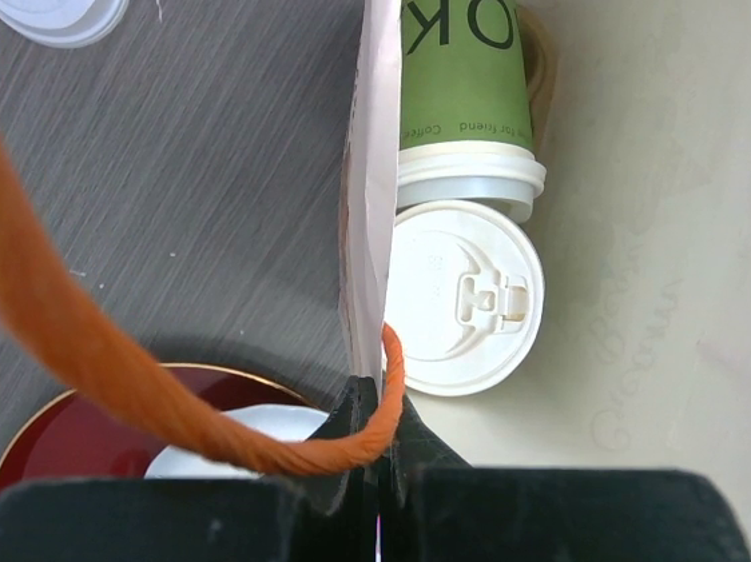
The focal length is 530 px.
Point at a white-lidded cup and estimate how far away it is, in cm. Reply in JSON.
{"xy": [464, 294], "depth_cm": 23.2}
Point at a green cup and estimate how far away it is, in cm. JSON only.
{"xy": [464, 76], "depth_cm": 24.2}
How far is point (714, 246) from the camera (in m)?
0.178
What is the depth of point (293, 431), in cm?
37.6
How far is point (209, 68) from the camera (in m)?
0.336
